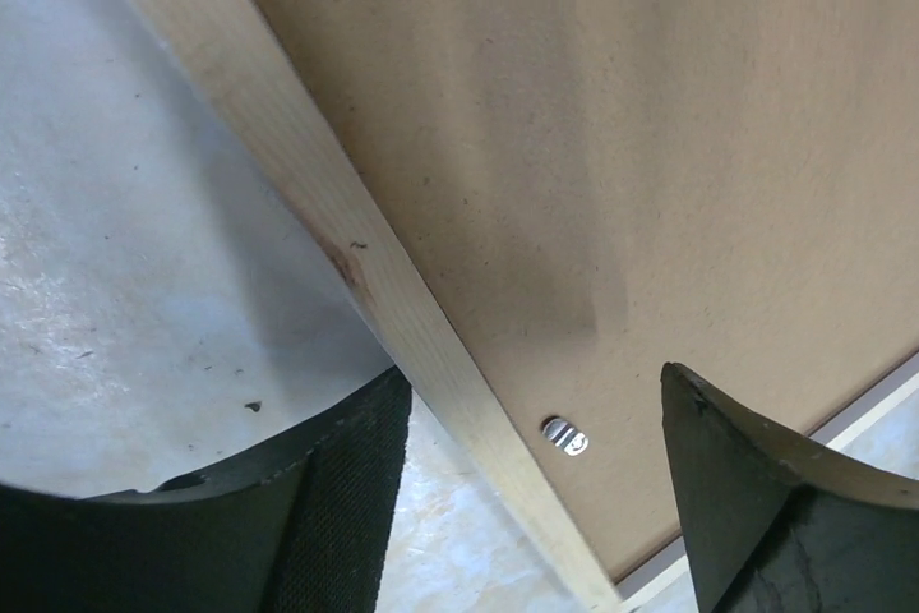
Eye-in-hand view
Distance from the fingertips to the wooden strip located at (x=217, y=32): 10 cm.
